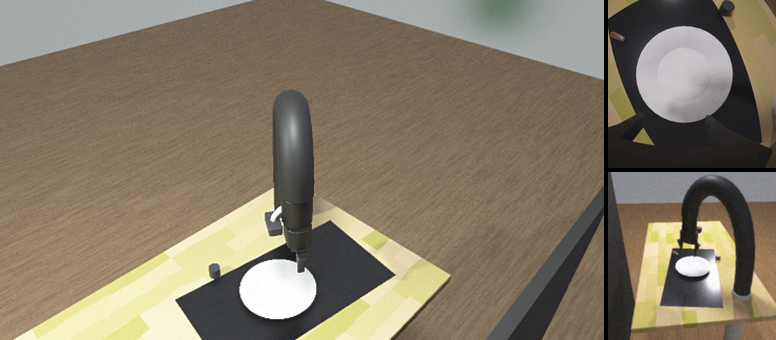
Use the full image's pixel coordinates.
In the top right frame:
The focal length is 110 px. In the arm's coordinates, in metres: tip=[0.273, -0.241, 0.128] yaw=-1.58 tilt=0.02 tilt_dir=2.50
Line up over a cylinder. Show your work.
Cylinder: at (726, 8)
Where the gripper would land: (679, 98)
Error right in the image: about 0.094 m
Error up in the image: about 0.188 m
Image right, in the arm's axes = (cos(yaw), sin(yaw)) = (cos(-1.58), sin(-1.58)) = (-0.009, -1.000)
Image up, in the arm's axes = (-sin(yaw), cos(yaw)) = (1.000, -0.009)
Move = error right * image right + error up * image up = 0.094 * (-0.009, -1.000) + 0.188 * (1.000, -0.009) = (0.187, -0.096) m
Goal = tip + move = (0.273, -0.241) + (0.187, -0.096) = (0.460, -0.337) m
Distance to move = sqrt(0.187^2 + (-0.096)^2) = 0.210 m
Lined up before the move (within 0.02 m)? 0.210 >= 0.02, so no
